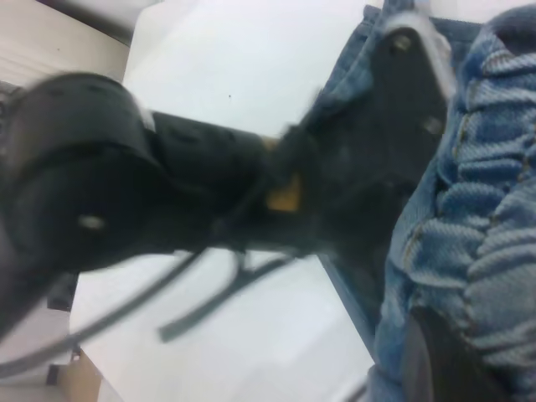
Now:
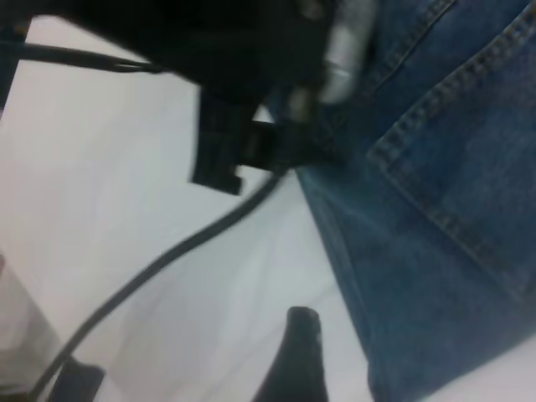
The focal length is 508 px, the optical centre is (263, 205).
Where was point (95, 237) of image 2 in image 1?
[162, 326]
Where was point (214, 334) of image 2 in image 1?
[260, 382]
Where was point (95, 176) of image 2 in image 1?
[158, 275]
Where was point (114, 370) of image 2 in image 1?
out of view
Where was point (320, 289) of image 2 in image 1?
[331, 318]
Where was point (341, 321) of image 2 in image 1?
[350, 340]
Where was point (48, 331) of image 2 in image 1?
out of view
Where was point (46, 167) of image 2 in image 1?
[121, 278]
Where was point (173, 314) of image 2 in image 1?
[227, 374]
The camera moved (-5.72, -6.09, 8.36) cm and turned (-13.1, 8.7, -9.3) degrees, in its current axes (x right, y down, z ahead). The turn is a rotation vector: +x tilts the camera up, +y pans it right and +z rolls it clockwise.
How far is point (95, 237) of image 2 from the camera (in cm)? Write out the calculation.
Match in image 1: (162, 326)
Lens distortion: small
With the camera's turn undone = (162, 326) rotated by (13.1, -8.7, 9.3) degrees = (73, 186)
Shift in y = 186 − 237 = -51 px
Pixels from centre = 186 − 205 = -19 px
Depth = (focal length × move down − pixels from centre × move ahead) / shift = (508 × (-6.09) − (-19) × 8.36) / (-51) = (-3093.72 − (-158.84)) / (-51) = -2934.88 / (-51) = 57.5 cm
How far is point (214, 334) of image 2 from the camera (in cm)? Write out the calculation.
Match in image 1: (260, 382)
Lens distortion: small
With the camera's turn undone = (260, 382) rotated by (13.1, -8.7, 9.3) degrees = (166, 253)
Shift in y = 253 − 334 = -81 px
Pixels from centre = 253 − 205 = 48 px
Depth = (focal length × move down − pixels from centre × move ahead) / shift = (508 × (-6.09) − 48 × 8.36) / (-81) = (-3093.72 − 401.28) / (-81) = -3495 / (-81) = 43.1 cm
